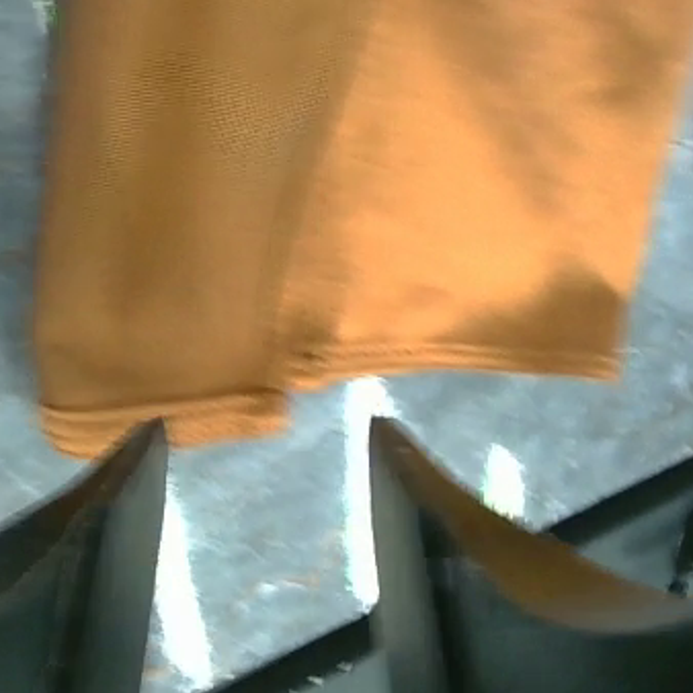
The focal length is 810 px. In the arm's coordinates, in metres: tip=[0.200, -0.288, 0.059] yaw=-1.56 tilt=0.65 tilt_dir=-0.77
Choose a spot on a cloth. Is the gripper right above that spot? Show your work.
Cloth: pixel (370, 78)
Going straight down, the gripper lands at: (184, 357)
Offset right in the image ≈ 0.050 m
Offset up in the image ≈ 0.056 m
Image right, in the arm's axes = (cos(yaw), sin(yaw)) = (cos(-1.56), sin(-1.56)) = (0.011, -1.000)
Image up, in the arm's axes = (-sin(yaw), cos(yaw)) = (1.000, 0.011)
Move = offset right × image right + offset up × image up = 0.050 × (0.011, -1.000) + 0.056 × (1.000, 0.011) = (0.057, -0.049) m
Target = tip + move = (0.200, -0.288) + (0.057, -0.049) = (0.257, -0.337) m
Length of the move = √(0.057² + (-0.049)²) = 0.075 m
Lined up (within 0.02 m)? 0.075 ≥ 0.02, so no
